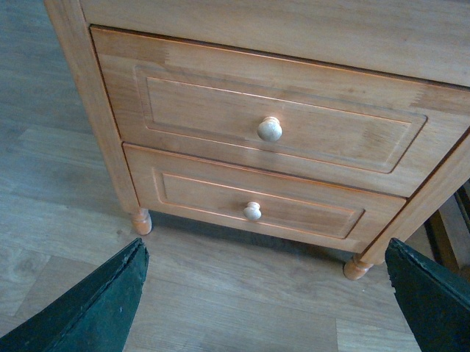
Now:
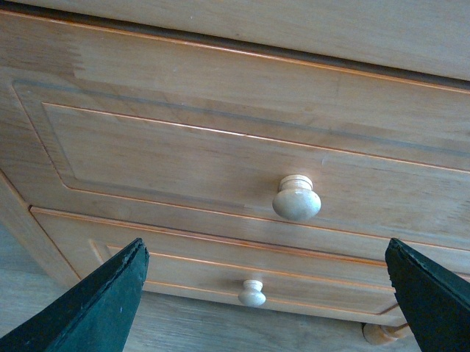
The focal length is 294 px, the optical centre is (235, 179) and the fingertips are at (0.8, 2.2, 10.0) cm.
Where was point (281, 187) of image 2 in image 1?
[262, 123]
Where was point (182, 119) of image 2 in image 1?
[212, 85]
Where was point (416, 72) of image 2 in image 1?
[315, 60]
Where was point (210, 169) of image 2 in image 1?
[226, 113]
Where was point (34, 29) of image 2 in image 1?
[152, 43]
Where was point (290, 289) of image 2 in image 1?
[278, 210]
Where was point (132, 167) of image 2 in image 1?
[185, 113]
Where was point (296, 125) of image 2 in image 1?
[266, 87]
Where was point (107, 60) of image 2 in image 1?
[180, 56]
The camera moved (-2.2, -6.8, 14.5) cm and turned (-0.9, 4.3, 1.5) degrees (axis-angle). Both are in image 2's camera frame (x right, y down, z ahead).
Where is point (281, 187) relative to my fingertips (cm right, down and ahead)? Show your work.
Match in image 1: (262, 123)
Lens distortion: small
Without the rotation = (262, 123) rotated by (0.9, -4.3, -1.5) degrees = (238, 118)
Parallax in y = 118 - 187 = -69 px
Pixels from centre = 118 - 179 = -61 px
Depth = (focal length * move down - pixels from centre * move ahead) / parallax = (294 * (-6.8) - (-61) * 14.5) / (-69) = (-1999.2 - (-884.5)) / (-69) = -1114.7 / (-69) = 16.2 cm
Right of the camera = (x - centre x) * depth / focal length = (281 - 235) * 16.2 / 294 = 2.5 cm
Down from the camera = (y - centre y) * depth / focal length = (187 - 179) * 16.2 / 294 = 0.4 cm
From the fingertips = (right, down, depth) - fingertips = (2.5, 0.4, 16.2) - (0.8, 2.2, 10.0) = (1.7, -1.8, 6.2) cm
Between the fingers? no
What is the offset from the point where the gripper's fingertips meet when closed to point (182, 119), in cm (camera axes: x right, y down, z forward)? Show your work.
Match in image 1: (212, 85)
Lens distortion: small
Without the rotation = (212, 85) rotated by (0.9, -4.3, -1.5) degrees = (187, 80)
Parallax in y = 80 - 119 = -39 px
Pixels from centre = 80 - 179 = -99 px
Depth = (focal length * move down - pixels from centre * move ahead) / parallax = (294 * (-6.8) - (-99) * 14.5) / (-39) = (-1999.2 - (-1435.5)) / (-39) = -563.7 / (-39) = 14.5 cm
Right of the camera = (x - centre x) * depth / focal length = (182 - 235) * 14.5 / 294 = -2.6 cm
Down from the camera = (y - centre y) * depth / focal length = (119 - 179) * 14.5 / 294 = -3.0 cm
From the fingertips = (right, down, depth) - fingertips = (-2.6, -3.0, 14.5) - (0.8, 2.2, 10.0) = (-3.4, -5.2, 4.5) cm
Between the fingers? no
